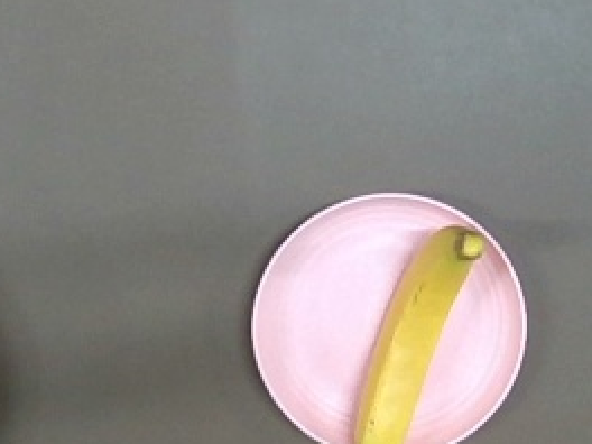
what is distance of point column 167, row 48 to the camera
Tell me briefly. The camera is 628 millimetres from point column 167, row 48.
what is distance of the banana at column 409, row 353 to the camera
Tell me briefly. The camera is 608 millimetres from the banana at column 409, row 353.
what is distance of the pink plate at column 321, row 319 to the camera
Tell me briefly. The camera is 644 millimetres from the pink plate at column 321, row 319.
what is distance of point column 189, row 75 to the camera
Tell me briefly. The camera is 630 millimetres from point column 189, row 75.
what is distance of point column 267, row 335 to the camera
Tell me briefly. The camera is 637 millimetres from point column 267, row 335.
what is distance of point column 510, row 227 to the camera
Tell me briefly. The camera is 636 millimetres from point column 510, row 227.
From where this photo was taken, how far away is point column 384, row 232? Tell me briefly. 632 millimetres, roughly.
